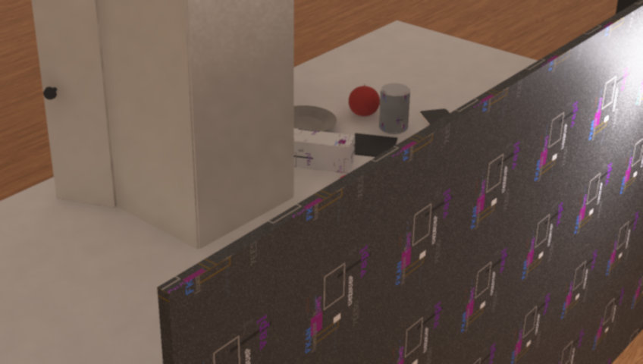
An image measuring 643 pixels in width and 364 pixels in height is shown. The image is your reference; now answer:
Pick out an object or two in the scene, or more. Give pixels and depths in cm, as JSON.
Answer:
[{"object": "box", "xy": [323, 150], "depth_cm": 241.3}]

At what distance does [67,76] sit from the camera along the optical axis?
2.146 m

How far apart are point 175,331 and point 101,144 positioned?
101.9 cm

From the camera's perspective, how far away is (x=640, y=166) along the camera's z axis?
8.036ft

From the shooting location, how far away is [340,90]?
9.312 ft

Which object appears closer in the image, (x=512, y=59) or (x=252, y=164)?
(x=252, y=164)

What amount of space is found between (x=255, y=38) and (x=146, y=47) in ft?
0.702

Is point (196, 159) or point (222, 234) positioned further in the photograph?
point (222, 234)

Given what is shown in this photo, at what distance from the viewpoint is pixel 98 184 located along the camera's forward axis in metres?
2.255

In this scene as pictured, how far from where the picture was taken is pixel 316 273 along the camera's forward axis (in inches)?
57.93

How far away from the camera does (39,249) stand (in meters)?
2.128

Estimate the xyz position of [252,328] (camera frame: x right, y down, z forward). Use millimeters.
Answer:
(-92, 195, 1389)

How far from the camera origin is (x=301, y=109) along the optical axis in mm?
2698

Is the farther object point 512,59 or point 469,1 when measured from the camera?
point 469,1

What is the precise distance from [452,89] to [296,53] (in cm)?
190.5

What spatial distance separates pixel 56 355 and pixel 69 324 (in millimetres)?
88

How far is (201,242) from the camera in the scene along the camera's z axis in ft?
7.004

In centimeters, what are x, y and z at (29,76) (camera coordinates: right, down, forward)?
(-123.3, -44.3, 440.2)
